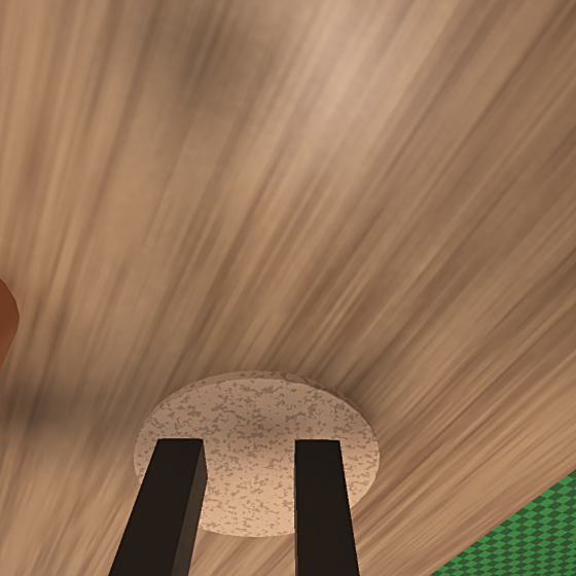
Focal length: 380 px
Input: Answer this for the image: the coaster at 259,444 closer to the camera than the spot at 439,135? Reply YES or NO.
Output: NO.
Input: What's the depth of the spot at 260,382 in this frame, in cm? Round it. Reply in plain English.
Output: The spot at 260,382 is at a depth of 13 cm.
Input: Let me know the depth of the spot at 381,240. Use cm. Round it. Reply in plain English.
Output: The spot at 381,240 appears at a camera distance of 11 cm.
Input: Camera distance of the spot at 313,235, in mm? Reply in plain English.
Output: The spot at 313,235 has a depth from the camera of 110 mm.
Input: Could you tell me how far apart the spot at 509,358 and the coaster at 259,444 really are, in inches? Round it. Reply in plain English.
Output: A string stretched from the spot at 509,358 to the coaster at 259,444 would measure 4 in.
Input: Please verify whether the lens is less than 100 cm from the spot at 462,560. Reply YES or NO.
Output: NO.
